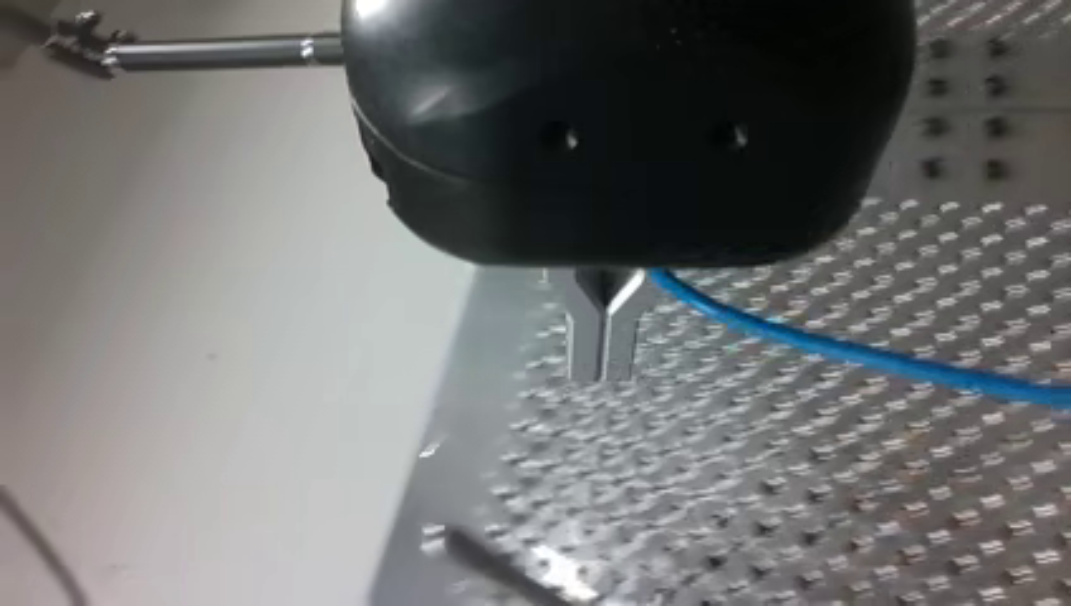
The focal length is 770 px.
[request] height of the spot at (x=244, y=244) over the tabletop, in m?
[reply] about 0.000 m
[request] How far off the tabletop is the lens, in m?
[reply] about 0.374 m
